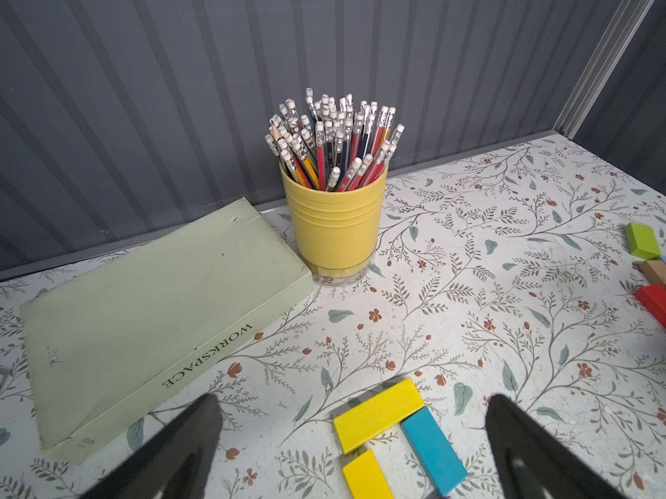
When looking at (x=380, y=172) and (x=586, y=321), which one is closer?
(x=380, y=172)

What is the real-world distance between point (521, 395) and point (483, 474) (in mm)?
88

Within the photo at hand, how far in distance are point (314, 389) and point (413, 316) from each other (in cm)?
14.5

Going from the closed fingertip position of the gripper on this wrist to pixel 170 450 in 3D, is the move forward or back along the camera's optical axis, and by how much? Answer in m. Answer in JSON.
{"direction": "back", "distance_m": 0.021}

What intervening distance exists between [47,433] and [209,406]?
0.916 ft

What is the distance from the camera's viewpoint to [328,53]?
40.1cm

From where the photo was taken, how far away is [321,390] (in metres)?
0.30

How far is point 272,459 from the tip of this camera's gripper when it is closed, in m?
0.23

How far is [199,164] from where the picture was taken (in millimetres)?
446

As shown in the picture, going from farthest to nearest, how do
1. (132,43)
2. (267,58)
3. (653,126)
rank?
(653,126) > (267,58) > (132,43)

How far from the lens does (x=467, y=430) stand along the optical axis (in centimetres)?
27.1

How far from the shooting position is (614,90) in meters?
0.56

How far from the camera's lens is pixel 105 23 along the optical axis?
0.31m

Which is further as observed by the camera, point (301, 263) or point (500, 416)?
point (301, 263)

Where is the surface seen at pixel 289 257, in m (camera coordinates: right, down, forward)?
(-0.054, 0.010, 0.364)

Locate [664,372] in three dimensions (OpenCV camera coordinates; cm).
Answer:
(37.7, 13.1, 29.2)

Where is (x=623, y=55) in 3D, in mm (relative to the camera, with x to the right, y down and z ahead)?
(602, -376, 534)

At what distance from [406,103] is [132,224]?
1.640ft

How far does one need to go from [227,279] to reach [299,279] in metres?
0.09

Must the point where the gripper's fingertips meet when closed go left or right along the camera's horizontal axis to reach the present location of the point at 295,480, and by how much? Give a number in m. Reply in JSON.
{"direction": "left", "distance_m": 0.039}

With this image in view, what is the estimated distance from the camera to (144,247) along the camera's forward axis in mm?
379

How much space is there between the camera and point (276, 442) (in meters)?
0.28

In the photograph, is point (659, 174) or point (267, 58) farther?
point (659, 174)

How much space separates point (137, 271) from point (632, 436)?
1.848 ft

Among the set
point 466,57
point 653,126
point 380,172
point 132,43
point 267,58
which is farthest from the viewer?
point 653,126

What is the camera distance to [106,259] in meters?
0.43

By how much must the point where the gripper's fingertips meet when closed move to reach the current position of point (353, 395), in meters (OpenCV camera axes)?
(0.016, 0.095, 0.202)
